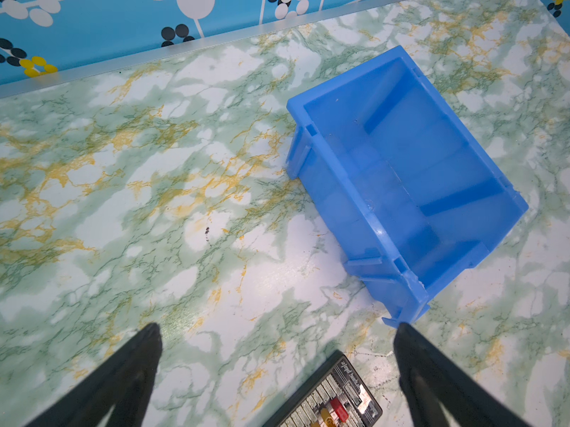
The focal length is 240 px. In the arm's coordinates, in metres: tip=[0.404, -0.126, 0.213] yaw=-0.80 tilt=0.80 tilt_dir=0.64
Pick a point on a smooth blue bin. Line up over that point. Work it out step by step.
Smooth blue bin: at (419, 205)
Going straight down, the gripper lands at: (246, 306)
Error right in the picture ≈ 0.239 m
Error up in the picture ≈ 0.121 m
Picture right, in the arm's axes = (cos(yaw), sin(yaw)) = (cos(-0.80), sin(-0.80)) = (0.697, -0.717)
Picture up, in the arm's axes = (-sin(yaw), cos(yaw)) = (0.717, 0.697)
Move = error right × picture right + error up × picture up = 0.239 × (0.697, -0.717) + 0.121 × (0.717, 0.697) = (0.253, -0.087) m
Target = tip + move = (0.404, -0.126) + (0.253, -0.087) = (0.657, -0.213) m
Distance to move = √(0.253² + (-0.087)²) = 0.268 m
Lined up before the move (within 0.02 m)? 0.268 ≥ 0.02, so no
